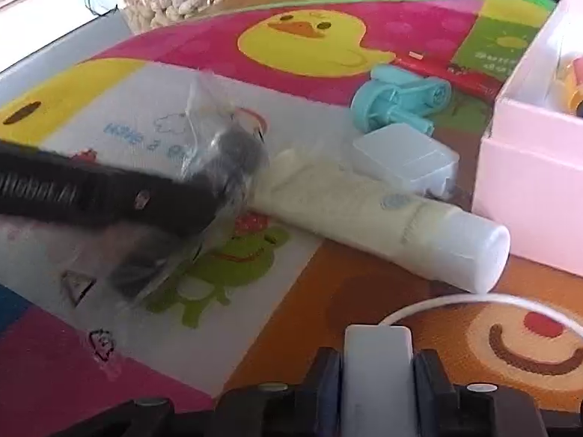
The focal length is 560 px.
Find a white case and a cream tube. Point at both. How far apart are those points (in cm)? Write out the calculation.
White case: at (405, 159), depth ~ 24.9 cm
Cream tube: at (367, 212), depth ~ 22.0 cm
Gap in the image plane ~ 3.0 cm
Depth gap = 24.9 - 22.0 = 2.9 cm
Total distance = sqrt(gap in the image plane**2 + depth gap**2) = sqrt(3.0**2 + 2.9**2) = 4.2 cm
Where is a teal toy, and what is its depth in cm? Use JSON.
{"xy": [397, 98], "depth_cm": 29.6}
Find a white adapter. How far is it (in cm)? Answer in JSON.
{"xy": [379, 420], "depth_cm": 11.1}
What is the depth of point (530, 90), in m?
0.261
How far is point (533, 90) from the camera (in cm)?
27.4
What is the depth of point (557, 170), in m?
0.200
